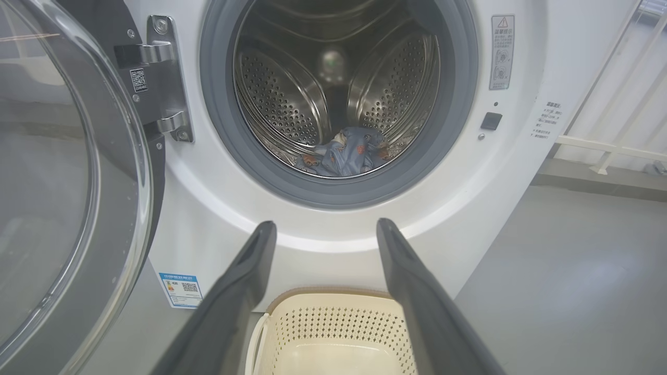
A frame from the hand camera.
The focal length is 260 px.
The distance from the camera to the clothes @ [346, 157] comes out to 20.6 in.
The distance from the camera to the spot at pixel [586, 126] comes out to 44.9 in.
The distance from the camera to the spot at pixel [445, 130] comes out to 13.2 in.
